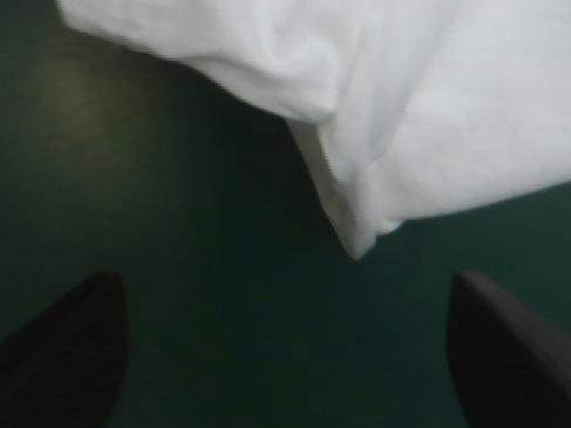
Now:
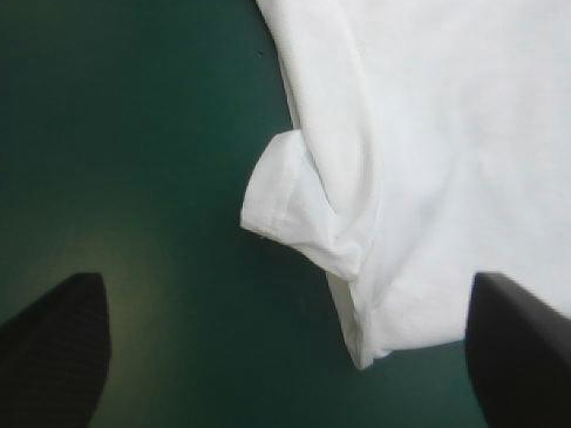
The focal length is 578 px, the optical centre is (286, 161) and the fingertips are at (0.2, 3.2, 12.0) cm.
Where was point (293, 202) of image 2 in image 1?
out of view
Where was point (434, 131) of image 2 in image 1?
out of view
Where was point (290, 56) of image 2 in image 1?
out of view
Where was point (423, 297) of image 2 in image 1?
[466, 123]
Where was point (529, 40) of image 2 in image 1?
out of view
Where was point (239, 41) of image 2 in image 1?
out of view
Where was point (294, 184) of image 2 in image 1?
out of view
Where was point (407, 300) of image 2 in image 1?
[436, 133]
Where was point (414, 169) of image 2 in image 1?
out of view
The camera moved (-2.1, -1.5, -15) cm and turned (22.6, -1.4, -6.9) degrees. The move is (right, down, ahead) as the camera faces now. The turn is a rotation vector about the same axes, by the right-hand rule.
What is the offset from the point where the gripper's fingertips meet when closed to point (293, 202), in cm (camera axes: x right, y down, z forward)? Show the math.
Match in image 1: out of view, so can't triangulate
Depth by eye ≈ 26.5 cm
Right of the camera = (x - centre x) × depth / focal length = (293 - 286) × 26.5 / 578 = 0.3 cm
Down from the camera = (y - centre y) × depth / focal length = (202 - 161) × 26.5 / 578 = 1.9 cm
From the fingertips = (right, down, depth) - fingertips = (0.3, 1.9, 26.5) - (0.2, 3.2, 12.0) = (0.1, -1.3, 14.5) cm
Would closing now pinch that exact spot? no
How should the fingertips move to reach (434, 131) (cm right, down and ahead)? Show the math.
Match in image 1: out of view, so can't triangulate
Depth by eye ≈ 29.8 cm
Right of the camera = (x - centre x) × depth / focal length = (434 - 286) × 29.8 / 578 = 7.6 cm
Down from the camera = (y - centre y) × depth / focal length = (131 - 161) × 29.8 / 578 = -1.5 cm
From the fingertips = (right, down, depth) - fingertips = (7.6, -1.5, 29.8) - (0.2, 3.2, 12.0) = (7.4, -4.7, 17.8) cm
Would closing now pinch that exact spot? no
